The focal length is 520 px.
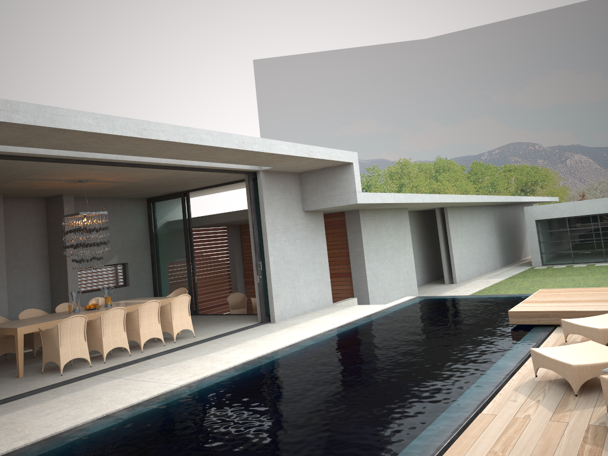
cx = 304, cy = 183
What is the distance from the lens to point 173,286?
1406 cm

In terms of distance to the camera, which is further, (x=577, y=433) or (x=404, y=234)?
(x=404, y=234)

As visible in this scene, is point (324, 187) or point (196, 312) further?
point (196, 312)

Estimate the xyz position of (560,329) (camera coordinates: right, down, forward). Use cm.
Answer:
(374, 213, 767)

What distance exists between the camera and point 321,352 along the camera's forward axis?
25.7 feet

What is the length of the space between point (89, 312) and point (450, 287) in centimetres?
1345

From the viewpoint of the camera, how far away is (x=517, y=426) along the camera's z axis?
431 centimetres

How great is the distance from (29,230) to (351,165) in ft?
24.5

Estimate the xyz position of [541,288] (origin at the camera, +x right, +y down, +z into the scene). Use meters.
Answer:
(7.53, 3.30, 16.62)

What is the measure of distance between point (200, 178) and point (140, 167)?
2666mm

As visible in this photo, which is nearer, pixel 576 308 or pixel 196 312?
pixel 576 308

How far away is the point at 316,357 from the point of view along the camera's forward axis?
7.54m

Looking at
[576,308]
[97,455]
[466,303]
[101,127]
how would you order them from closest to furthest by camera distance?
[97,455]
[101,127]
[576,308]
[466,303]

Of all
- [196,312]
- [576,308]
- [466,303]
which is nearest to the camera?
[576,308]

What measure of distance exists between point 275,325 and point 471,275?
1319 cm

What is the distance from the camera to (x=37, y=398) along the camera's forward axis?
684cm

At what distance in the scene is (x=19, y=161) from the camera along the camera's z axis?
7.80m

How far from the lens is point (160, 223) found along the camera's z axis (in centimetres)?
1442

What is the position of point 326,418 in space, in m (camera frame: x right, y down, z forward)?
(0.21, 2.23, 4.98)

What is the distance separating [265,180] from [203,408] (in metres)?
6.29

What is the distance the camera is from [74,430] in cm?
542

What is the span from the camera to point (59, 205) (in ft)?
39.4

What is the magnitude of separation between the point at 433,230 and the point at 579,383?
18361 mm
